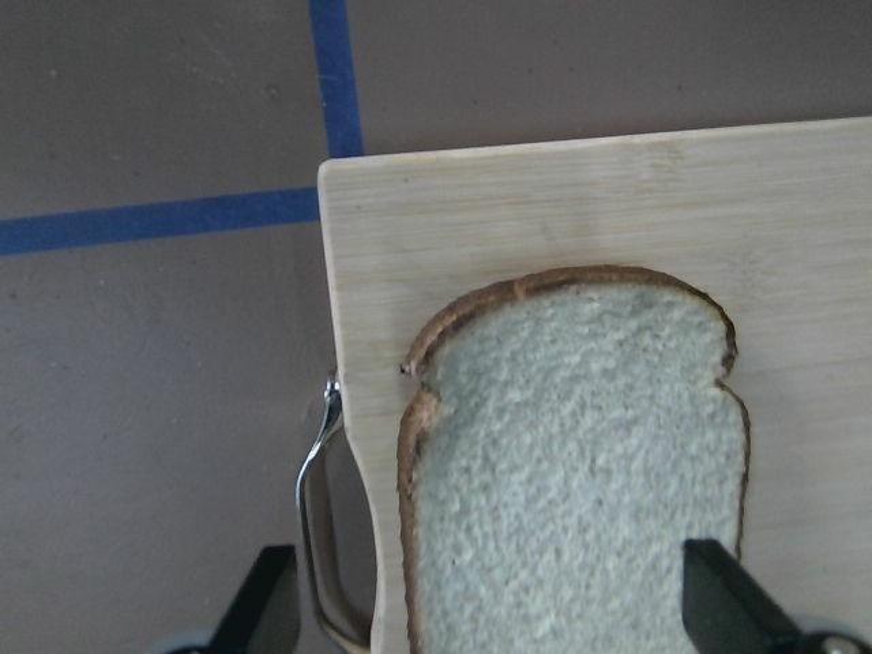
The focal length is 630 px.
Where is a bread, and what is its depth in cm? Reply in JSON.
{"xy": [574, 429], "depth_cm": 18.0}
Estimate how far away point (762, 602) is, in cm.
11.5
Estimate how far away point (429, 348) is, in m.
0.172
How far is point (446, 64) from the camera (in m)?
0.179
